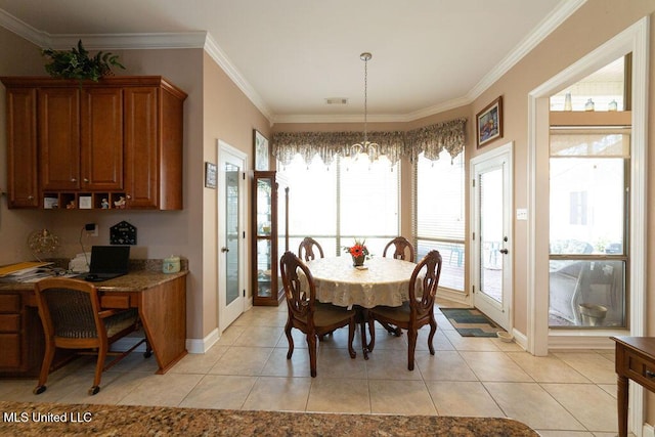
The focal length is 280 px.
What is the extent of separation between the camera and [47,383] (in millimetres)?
2262

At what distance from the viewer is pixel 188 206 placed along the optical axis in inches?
107

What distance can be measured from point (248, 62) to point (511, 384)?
4051 mm

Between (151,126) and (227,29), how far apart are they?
1.14 m

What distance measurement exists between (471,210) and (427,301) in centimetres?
198

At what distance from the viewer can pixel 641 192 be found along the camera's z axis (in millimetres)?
1728

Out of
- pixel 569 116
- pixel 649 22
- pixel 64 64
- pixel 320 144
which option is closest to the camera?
pixel 649 22

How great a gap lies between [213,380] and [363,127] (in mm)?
4159

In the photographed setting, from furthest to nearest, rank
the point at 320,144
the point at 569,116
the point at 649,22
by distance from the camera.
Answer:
the point at 320,144 → the point at 569,116 → the point at 649,22

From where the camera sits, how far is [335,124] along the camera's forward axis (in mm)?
4844

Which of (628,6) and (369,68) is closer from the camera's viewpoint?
(628,6)

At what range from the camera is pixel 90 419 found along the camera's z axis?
0.61 m

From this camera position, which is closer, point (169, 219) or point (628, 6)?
point (628, 6)

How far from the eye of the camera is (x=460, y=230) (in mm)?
4219

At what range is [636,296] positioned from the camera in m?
1.77

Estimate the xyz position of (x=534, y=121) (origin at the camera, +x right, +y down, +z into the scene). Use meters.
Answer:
(2.00, -0.94, 2.70)

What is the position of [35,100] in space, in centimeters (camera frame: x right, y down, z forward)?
(-257, -104, 246)

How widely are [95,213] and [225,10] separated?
225 cm

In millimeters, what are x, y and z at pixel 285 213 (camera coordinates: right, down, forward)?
(-674, -81, 4438)

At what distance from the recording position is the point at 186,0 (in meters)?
2.25

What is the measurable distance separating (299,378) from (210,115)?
2628 millimetres

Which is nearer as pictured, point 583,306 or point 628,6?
point 628,6

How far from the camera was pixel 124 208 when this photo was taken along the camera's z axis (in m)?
2.48
